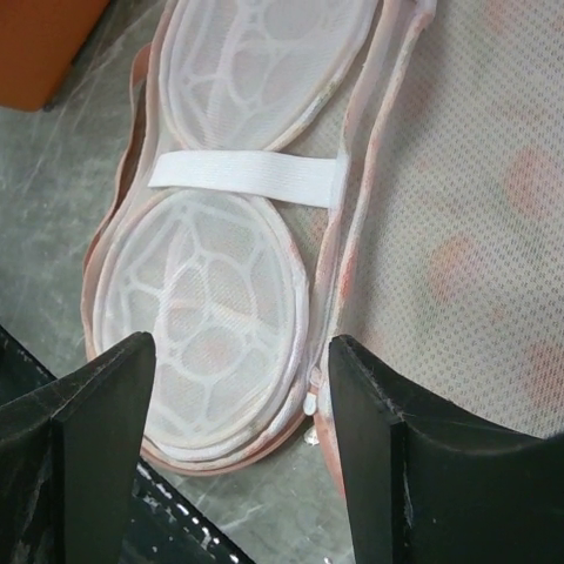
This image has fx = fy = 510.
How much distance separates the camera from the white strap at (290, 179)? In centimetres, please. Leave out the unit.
24.4
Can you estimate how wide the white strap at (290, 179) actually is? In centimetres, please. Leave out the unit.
2.2
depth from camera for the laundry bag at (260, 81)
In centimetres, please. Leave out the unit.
29.1
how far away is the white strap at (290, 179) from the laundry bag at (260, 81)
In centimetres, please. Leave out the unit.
8.2
